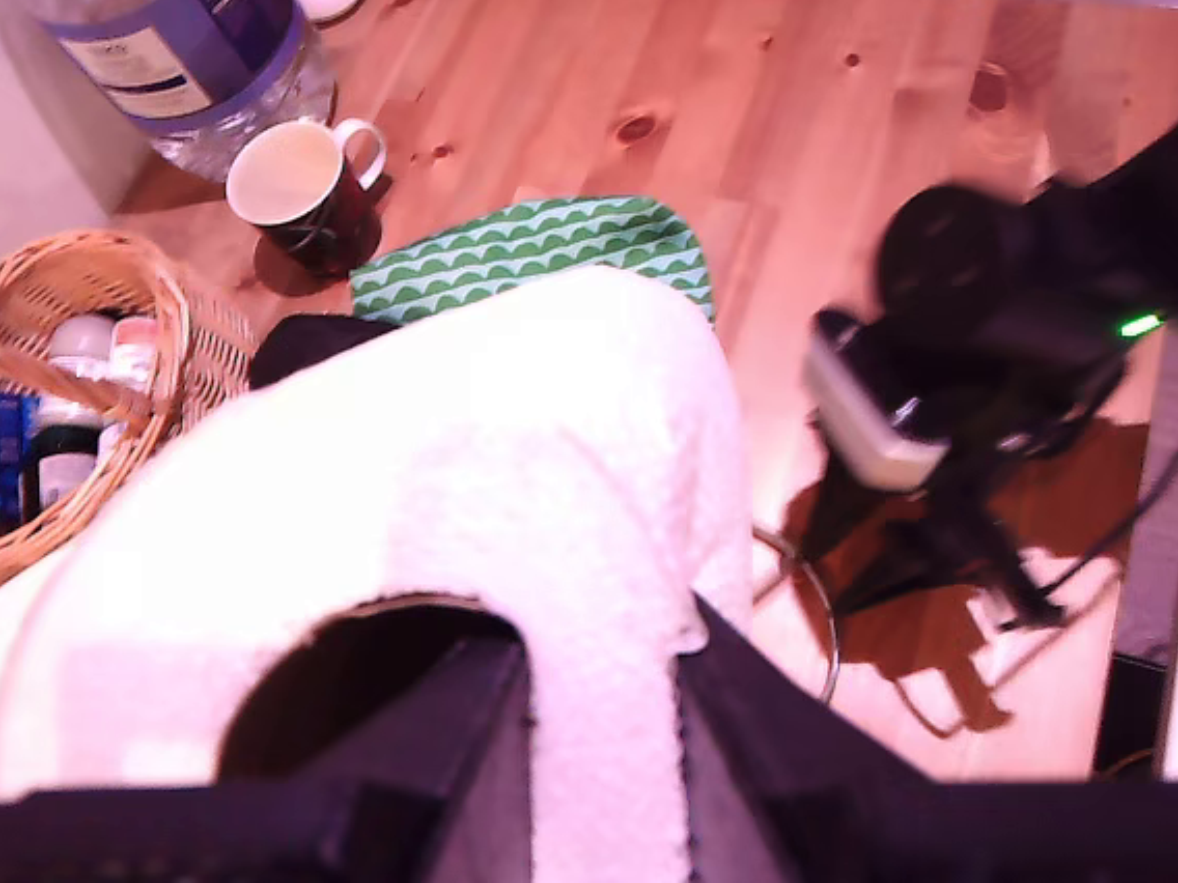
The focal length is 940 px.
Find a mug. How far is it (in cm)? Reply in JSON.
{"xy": [293, 187], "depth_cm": 62.8}
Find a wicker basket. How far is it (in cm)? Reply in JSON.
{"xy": [77, 272], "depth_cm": 59.4}
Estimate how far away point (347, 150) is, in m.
0.652
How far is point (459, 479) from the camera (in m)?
0.100
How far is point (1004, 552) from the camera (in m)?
0.389
